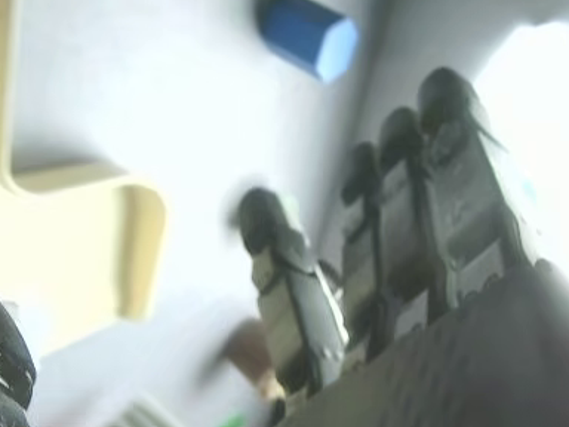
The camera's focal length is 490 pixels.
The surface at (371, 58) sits 14.1 inches from the camera.
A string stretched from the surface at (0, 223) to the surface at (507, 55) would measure 11.1 inches.
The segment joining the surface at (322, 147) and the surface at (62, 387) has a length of 8.8 inches.
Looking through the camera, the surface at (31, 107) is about 7.3 inches away.
